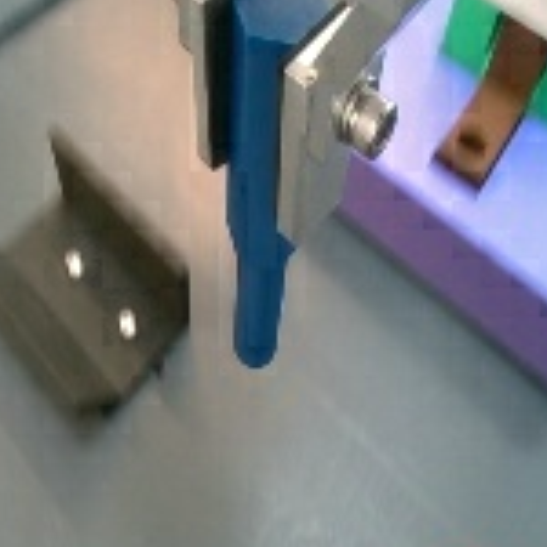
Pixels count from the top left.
From the camera's point of view, is point (268, 92) more than 3 inches away? Answer in JSON. -> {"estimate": true}
Please report the distance between the lens and point (490, 257). Report lengths in inches. Answer in JSON. -> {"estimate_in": 13.3}
What's the length of the vector from point (461, 293) to point (490, 257)? Report lengths in inches. Answer in JSON. -> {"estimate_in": 1.4}
Which one's further back, point (151, 534) or point (461, 293)? Answer in JSON. -> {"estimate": "point (461, 293)"}
distance from camera to point (82, 351)? Report lengths in inches. Answer in JSON. -> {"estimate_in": 13.2}
Tell me which of point (486, 30) and point (300, 541) sits nearer to the lens. Answer in JSON. -> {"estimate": "point (300, 541)"}
In three-dimensional space, how far apart are point (151, 534) and point (268, 92)? Report lengths in inches. Answer in JSON. -> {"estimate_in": 9.1}
